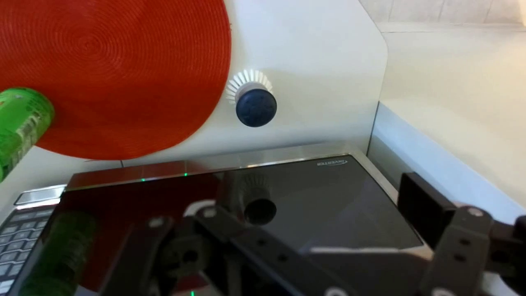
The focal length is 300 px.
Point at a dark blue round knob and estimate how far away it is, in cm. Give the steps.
Location: (256, 105)
Endpoints: (236, 107), (276, 107)
Size in pixels = 276 - 236 = 40 px
Actual size ~ 5.6 cm
Distance from the camera = focal length * actual size / size in pixels = 300 * 5.6 / 40 = 42.0 cm
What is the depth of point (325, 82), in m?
0.50
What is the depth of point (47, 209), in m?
0.42
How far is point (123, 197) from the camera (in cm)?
42.1
